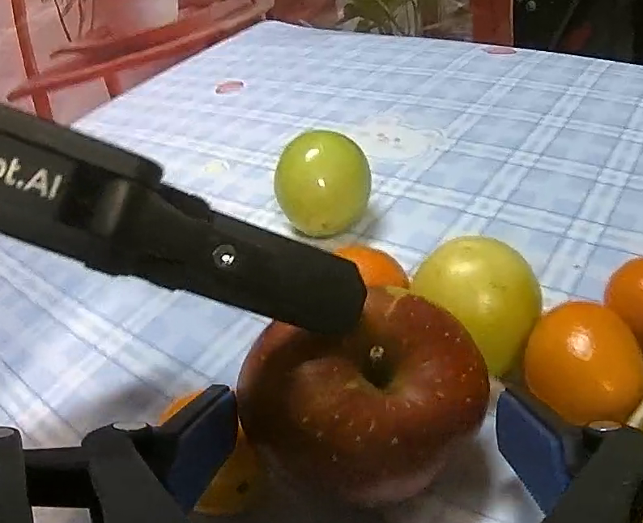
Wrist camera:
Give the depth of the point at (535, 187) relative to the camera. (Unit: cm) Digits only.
27.8
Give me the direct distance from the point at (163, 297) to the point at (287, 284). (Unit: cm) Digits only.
15.4
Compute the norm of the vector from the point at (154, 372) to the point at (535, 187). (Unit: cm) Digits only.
19.2
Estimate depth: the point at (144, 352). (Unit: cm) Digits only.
24.0
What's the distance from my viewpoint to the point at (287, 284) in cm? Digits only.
12.9
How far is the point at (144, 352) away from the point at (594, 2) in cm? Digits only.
110.1
